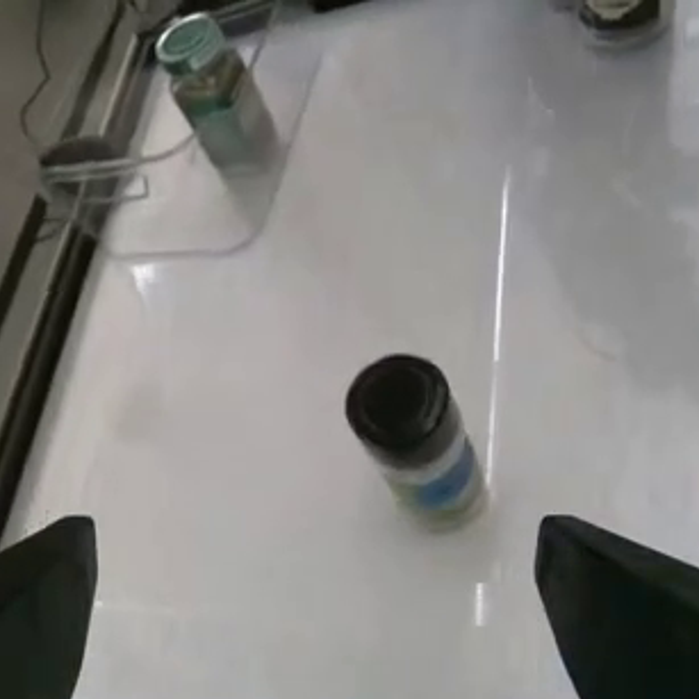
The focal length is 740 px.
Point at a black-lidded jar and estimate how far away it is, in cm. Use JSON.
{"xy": [406, 420], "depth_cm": 30.1}
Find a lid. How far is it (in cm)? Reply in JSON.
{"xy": [192, 42], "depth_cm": 48.7}
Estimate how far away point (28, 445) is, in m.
0.528
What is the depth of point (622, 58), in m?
0.480
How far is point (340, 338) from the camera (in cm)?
46.6
